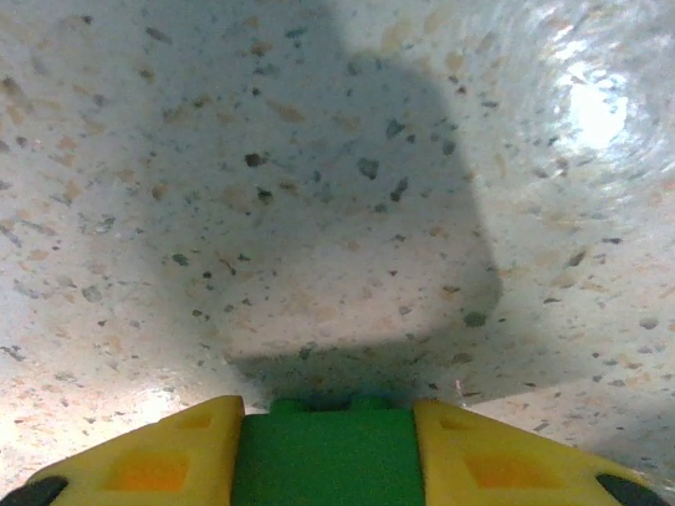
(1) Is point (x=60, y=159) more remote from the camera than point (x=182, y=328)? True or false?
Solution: false
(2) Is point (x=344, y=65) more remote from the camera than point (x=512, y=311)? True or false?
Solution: false
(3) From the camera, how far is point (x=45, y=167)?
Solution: 2.4 in
